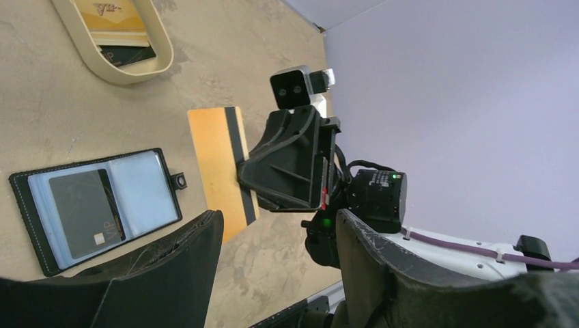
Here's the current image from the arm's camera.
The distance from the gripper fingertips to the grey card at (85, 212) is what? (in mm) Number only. 268
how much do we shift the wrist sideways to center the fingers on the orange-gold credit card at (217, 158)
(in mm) left 41
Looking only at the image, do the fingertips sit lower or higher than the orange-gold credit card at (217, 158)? lower
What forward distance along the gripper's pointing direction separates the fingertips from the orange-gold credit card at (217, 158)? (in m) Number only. 0.047
